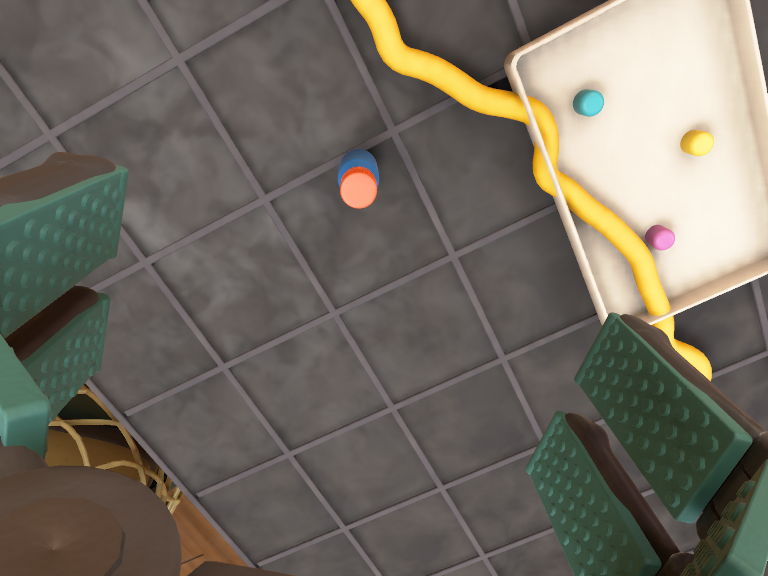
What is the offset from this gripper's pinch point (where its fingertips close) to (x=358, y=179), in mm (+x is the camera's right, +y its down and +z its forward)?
(-8, -74, 172)

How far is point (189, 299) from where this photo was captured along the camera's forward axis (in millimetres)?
400

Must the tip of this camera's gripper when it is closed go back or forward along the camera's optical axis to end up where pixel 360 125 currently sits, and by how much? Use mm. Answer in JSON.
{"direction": "forward", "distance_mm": 227}

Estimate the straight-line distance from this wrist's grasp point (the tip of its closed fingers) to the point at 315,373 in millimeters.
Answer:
312

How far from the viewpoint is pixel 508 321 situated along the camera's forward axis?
420 millimetres

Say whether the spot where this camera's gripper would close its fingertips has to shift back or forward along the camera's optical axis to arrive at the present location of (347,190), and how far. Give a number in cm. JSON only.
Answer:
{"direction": "forward", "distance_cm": 17.4}

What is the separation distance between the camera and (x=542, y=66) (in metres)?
0.339

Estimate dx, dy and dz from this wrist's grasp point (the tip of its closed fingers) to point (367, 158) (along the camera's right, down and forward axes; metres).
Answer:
(-0.003, -0.093, 0.205)

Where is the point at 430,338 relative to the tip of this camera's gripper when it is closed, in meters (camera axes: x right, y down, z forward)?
(0.044, 0.028, 0.294)

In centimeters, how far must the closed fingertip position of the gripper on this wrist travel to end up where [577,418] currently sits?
6.1

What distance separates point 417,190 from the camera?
37.1cm

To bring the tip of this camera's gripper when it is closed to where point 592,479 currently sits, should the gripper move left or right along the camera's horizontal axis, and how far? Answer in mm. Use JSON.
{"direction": "right", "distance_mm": 53}

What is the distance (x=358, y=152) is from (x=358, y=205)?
0.185 ft

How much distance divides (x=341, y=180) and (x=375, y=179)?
2.0 centimetres

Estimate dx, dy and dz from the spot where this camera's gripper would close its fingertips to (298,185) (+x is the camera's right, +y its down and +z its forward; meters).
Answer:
(-0.052, -0.083, 0.237)

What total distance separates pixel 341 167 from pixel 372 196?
0.124ft

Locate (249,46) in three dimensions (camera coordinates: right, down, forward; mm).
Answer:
(-84, -151, 333)

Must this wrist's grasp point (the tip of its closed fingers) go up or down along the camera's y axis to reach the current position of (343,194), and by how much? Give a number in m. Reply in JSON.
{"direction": "up", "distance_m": 0.066}

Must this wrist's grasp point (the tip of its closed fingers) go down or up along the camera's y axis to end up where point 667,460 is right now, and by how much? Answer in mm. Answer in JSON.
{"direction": "down", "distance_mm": 20}

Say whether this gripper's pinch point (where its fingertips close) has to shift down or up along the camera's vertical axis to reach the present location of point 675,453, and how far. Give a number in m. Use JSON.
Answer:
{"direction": "down", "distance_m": 0.018}
